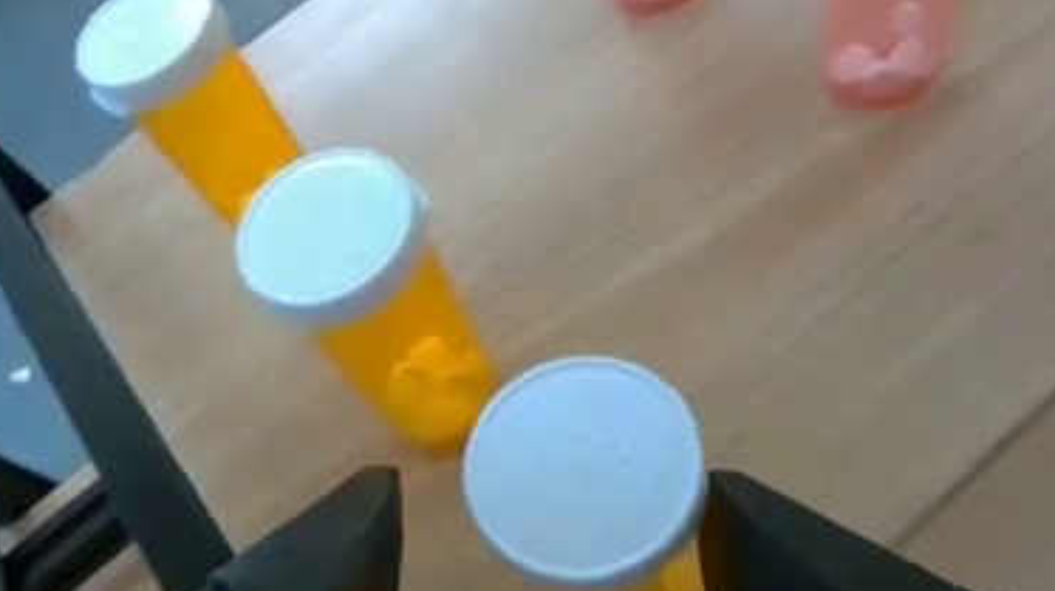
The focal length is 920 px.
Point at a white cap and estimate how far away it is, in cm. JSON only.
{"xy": [154, 41], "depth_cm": 15.5}
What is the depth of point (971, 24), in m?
0.185
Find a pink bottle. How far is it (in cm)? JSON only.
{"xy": [883, 7], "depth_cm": 16.9}
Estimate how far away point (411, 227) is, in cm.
12.3
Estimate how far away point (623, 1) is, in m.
0.213
